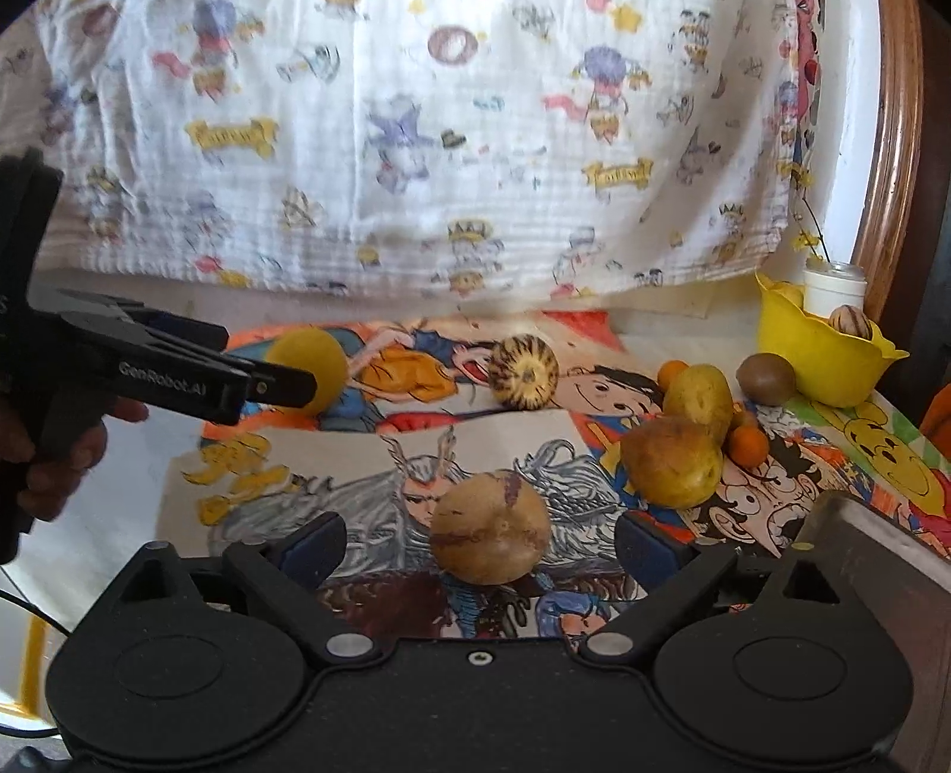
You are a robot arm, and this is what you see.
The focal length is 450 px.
A vertical partition drawn in the image halfway between the brown kiwi and the striped round fruit at column 526, row 371 splits the picture in two. Which part holds the brown kiwi: left or right?
a. left
b. right
b. right

If this photo were flipped horizontally, which side would the white jar be on, right or left?
a. right
b. left
b. left

In image pixel coordinates, with x growing rightward, does the white jar have a larger x value than the striped round fruit at column 526, row 371?
a. no
b. yes
b. yes

If something struck the brown kiwi on its right as seen in the photo, would the brown kiwi move toward the edge or the middle of the frame?
a. the edge
b. the middle
b. the middle

